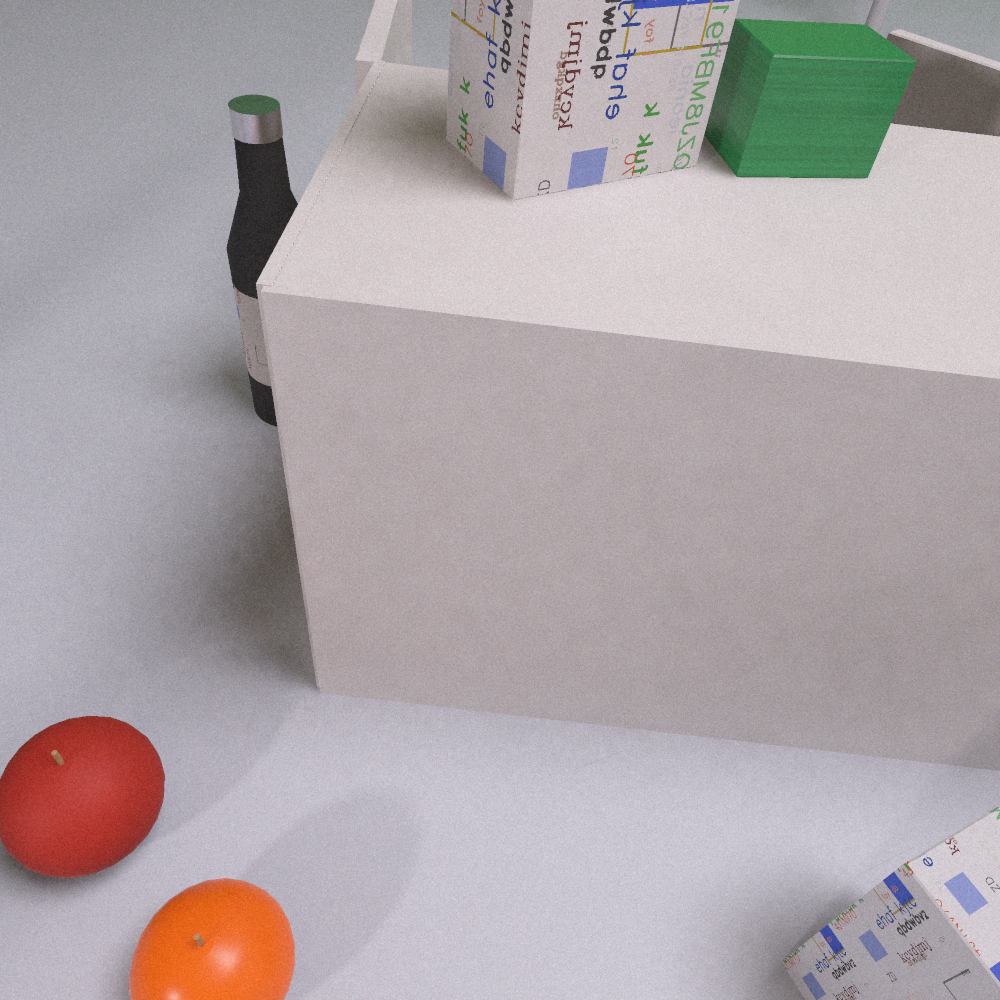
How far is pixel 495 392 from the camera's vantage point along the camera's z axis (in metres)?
0.304

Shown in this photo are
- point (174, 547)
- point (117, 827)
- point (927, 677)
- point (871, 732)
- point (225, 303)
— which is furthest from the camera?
point (225, 303)

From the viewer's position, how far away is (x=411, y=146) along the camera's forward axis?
36.9 cm

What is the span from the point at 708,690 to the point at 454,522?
0.601 ft

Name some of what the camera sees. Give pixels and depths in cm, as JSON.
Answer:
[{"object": "box", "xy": [805, 98], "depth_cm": 35.3}]

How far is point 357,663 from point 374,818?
3.21 inches

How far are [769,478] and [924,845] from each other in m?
0.264

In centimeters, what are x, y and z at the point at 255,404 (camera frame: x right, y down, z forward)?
(-19.0, -7.4, 62.9)

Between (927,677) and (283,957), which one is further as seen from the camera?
(927,677)

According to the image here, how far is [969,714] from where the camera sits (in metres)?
0.438

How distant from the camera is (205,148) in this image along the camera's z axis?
941mm

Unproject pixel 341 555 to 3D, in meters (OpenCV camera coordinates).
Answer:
(-0.075, 0.026, 0.382)

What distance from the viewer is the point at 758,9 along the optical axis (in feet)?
5.003

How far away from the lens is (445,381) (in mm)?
302

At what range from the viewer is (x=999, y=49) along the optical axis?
58.33 inches

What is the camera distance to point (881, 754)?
0.477 metres

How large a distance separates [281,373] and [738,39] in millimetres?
255

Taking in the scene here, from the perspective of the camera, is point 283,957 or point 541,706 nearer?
point 283,957
